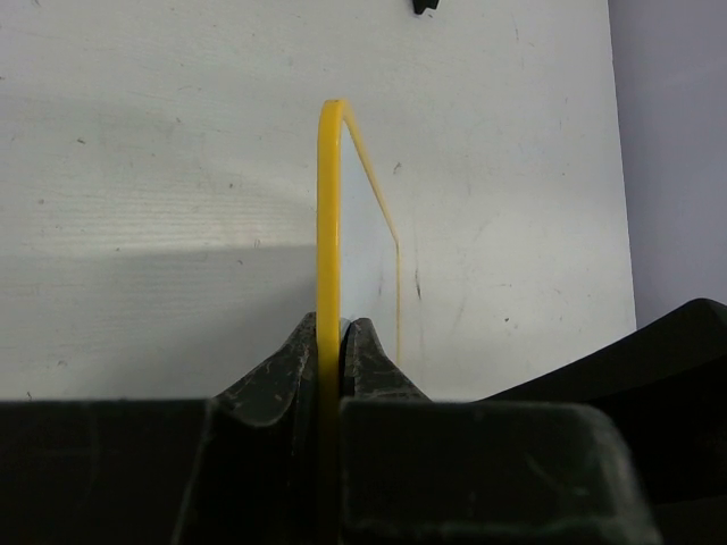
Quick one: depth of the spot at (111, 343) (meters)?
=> 0.269 meters
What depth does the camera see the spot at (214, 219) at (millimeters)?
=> 310 millimeters
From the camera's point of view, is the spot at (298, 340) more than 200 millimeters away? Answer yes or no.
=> no
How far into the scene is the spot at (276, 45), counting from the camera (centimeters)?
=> 34.7 centimeters
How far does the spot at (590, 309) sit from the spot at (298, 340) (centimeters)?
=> 61.6 centimeters
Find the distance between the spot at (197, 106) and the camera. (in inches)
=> 12.1 inches
